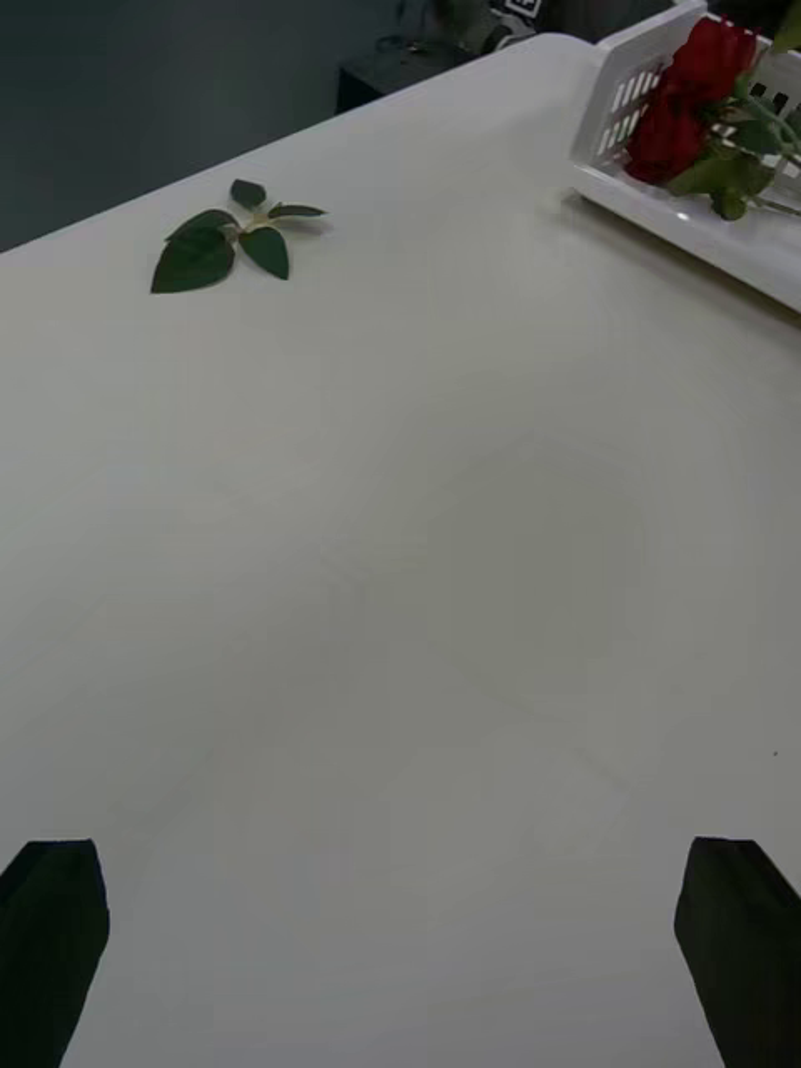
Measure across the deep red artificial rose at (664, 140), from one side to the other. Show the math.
Physical size ≈ 6.7 cm
Edges: (637, 125), (695, 159)
Apparent size = √((695 - 637)² + (159 - 125)²) = 67 px
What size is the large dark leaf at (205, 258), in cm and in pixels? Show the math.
Physical size ≈ 5.3 cm
Edges: (160, 263), (233, 256)
Apparent size = √((233 - 160)² + (263 - 256)²) = 73 px
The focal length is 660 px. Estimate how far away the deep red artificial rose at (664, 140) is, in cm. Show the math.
Distance = focal length · physical size / apparent size = 660 · 6.7 / 67 = 66.0 cm
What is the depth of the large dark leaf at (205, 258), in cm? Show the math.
Distance = focal length · physical size / apparent size = 660 · 5.3 / 73 = 47.9 cm
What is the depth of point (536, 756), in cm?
31.6
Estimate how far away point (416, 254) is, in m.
0.534
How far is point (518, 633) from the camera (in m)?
0.352
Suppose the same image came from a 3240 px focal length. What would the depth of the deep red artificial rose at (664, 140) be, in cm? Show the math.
Distance = focal length · physical size / apparent size = 3240 · 6.7 / 67 = 324.0 cm
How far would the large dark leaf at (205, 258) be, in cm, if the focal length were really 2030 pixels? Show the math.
Distance = focal length · physical size / apparent size = 2030 · 5.3 / 73 = 147.4 cm
